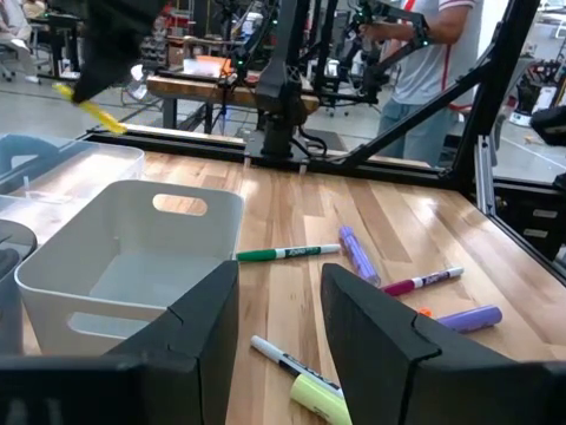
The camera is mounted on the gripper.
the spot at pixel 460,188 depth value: 76.5 cm
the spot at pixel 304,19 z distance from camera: 65.5 cm
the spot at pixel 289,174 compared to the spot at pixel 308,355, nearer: The spot at pixel 308,355
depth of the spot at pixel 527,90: 439.0 cm
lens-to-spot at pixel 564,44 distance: 414.9 cm
